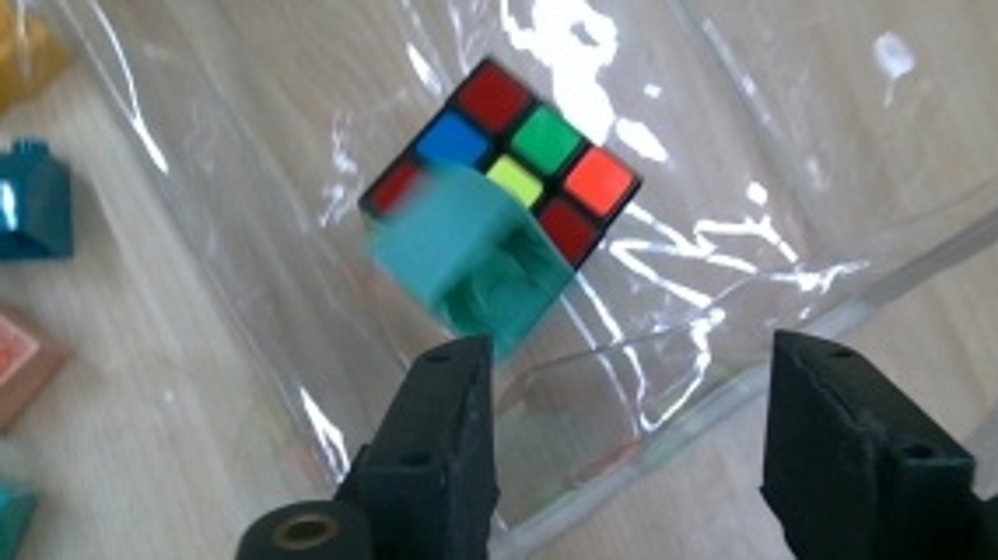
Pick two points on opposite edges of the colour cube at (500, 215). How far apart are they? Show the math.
Real size ≈ 5.3 cm
Edges: (415, 144), (571, 274)
Size in the image = √((571 − 415)² + (274 − 144)²) = 203 px
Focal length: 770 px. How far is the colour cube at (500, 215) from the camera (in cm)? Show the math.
Depth = focal length × real size ÷ size in the image = 770 × 5.3 ÷ 203 = 20.1 cm
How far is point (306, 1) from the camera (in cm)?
25.6
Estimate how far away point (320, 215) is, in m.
0.248
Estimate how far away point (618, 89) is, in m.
0.276
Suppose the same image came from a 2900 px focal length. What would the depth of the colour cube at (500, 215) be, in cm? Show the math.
Depth = focal length × real size ÷ size in the image = 2900 × 5.3 ÷ 203 = 75.7 cm
